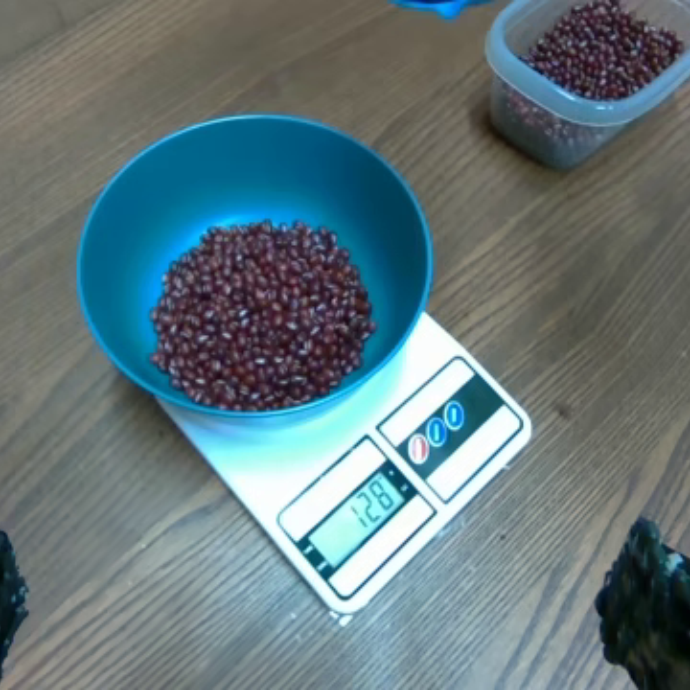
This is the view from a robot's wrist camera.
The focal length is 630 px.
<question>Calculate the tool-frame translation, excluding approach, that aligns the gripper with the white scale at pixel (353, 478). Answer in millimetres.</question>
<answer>The sideways and vertical offset from the gripper's axis to the white scale at pixel (353, 478) is 15 mm to the right and 137 mm down.</answer>
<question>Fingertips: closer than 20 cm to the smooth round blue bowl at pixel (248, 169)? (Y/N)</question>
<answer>N</answer>
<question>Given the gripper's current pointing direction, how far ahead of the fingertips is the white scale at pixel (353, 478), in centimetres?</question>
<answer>The white scale at pixel (353, 478) is 19.7 cm ahead.</answer>
